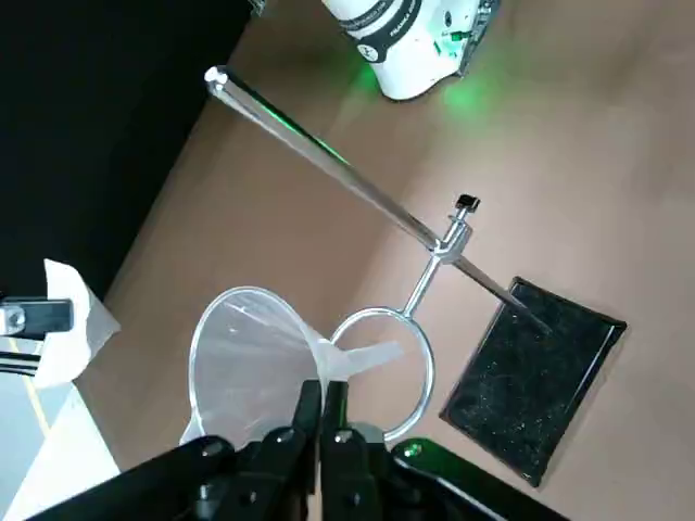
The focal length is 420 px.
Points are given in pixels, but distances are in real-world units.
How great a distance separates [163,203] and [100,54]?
375 mm

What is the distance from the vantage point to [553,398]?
0.48 meters

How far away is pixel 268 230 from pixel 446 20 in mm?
495

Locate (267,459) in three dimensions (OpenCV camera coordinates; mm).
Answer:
(-19, 45, 99)

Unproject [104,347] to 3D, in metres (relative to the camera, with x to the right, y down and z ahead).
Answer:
(-0.651, 0.217, 1.113)

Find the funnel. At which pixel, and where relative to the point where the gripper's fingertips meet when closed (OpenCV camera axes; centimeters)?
(255, 364), offset (-4.0, 0.0, 6.1)

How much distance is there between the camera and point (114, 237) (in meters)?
1.15

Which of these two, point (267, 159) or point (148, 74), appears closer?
point (267, 159)

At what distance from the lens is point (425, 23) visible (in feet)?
2.13

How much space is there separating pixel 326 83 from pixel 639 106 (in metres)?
0.59

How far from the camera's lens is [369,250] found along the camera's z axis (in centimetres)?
70.1

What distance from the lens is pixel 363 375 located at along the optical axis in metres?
0.64

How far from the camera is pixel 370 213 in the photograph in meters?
0.72

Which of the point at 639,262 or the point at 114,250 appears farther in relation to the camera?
the point at 114,250

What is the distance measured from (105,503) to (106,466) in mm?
1086

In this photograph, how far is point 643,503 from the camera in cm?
41.6

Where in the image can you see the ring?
(422,368)

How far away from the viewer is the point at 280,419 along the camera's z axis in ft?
0.70

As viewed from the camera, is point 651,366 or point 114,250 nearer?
point 651,366
